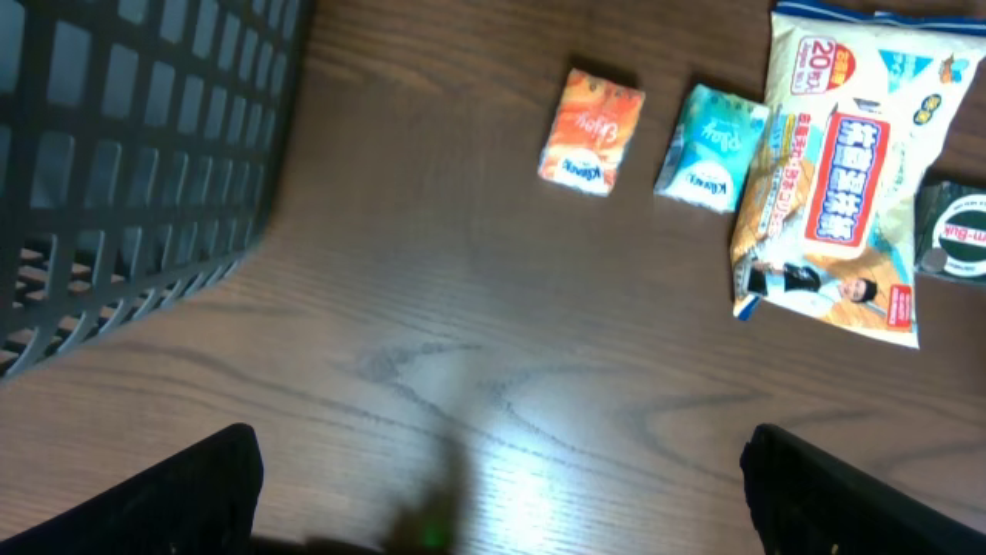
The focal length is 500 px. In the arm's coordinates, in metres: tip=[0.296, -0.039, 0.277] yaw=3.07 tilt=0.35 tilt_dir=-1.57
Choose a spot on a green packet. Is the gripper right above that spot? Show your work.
Green packet: at (949, 232)
Spot straight below the gripper: (505, 284)
Gap right in the image: about 0.303 m
Gap up in the image: about 0.044 m
Image right, in the arm's axes = (cos(yaw), sin(yaw)) = (cos(3.07), sin(3.07)) = (-0.997, 0.072)
Image up, in the arm's axes = (-sin(yaw), cos(yaw)) = (-0.072, -0.997)
Move = gap right * image right + gap up * image up = 0.303 * (-0.997, 0.072) + 0.044 * (-0.072, -0.997) = (-0.305, -0.022) m
New position = tip + move = (0.296, -0.039) + (-0.305, -0.022) = (-0.009, -0.061) m
Length of the move = sqrt((-0.305)^2 + (-0.022)^2) = 0.306 m
Lined up (within 0.02 m)? 0.306 >= 0.02, so no
